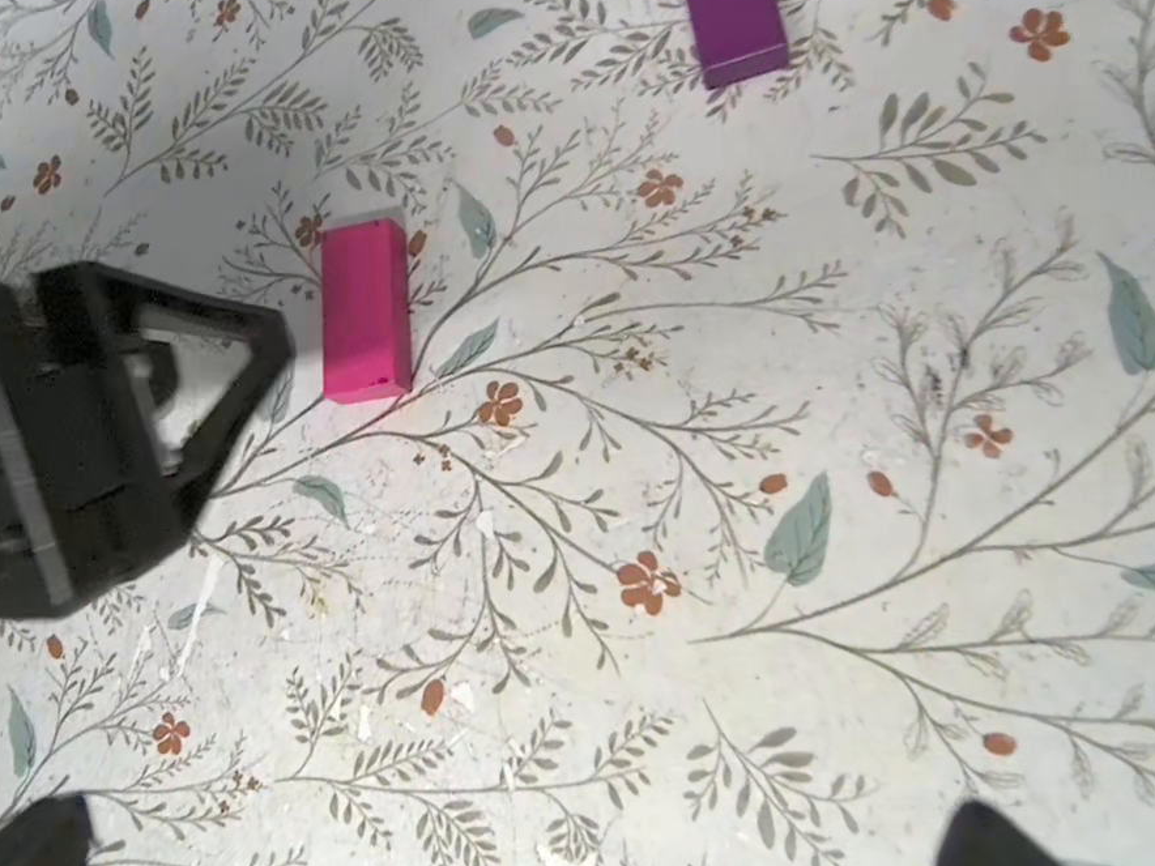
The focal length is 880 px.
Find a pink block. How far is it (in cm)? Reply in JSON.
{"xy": [369, 370], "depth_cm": 31.4}
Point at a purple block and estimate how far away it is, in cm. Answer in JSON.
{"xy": [734, 16], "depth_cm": 30.3}
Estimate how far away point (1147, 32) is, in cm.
27.5
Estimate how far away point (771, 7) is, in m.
0.299
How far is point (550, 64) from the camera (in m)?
0.338
